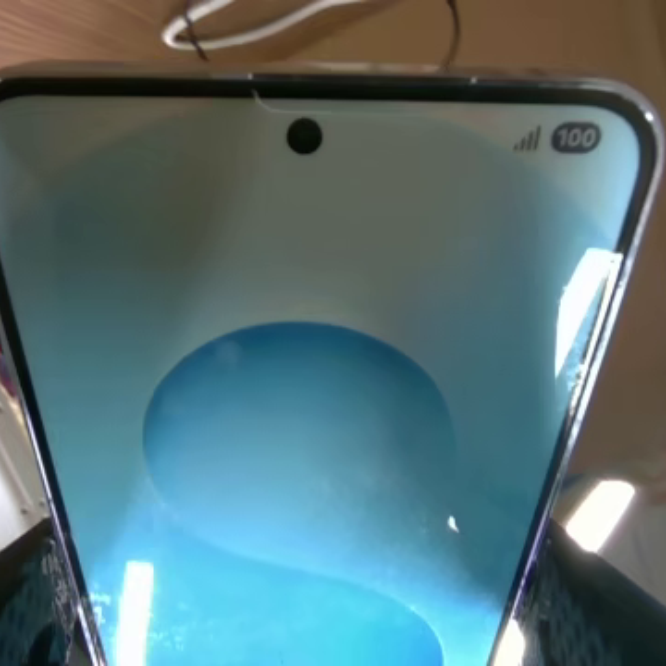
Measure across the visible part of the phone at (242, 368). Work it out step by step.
True size: about 7.3 cm
Endpoints: (12, 364), (593, 376)
Apparent size = sqrt((593 - 12)^2 + (376 - 364)^2) = 581 px
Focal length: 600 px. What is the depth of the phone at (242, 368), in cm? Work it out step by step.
Distance from the camera = focal length * true size / apparent size = 600 * 7.3 / 581 = 7.5 cm
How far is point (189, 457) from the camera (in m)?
0.08
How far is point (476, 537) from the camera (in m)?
0.09
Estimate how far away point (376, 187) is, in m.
0.07
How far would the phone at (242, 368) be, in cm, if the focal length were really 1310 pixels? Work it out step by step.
Distance from the camera = focal length * true size / apparent size = 1310 * 7.3 / 581 = 16.5 cm
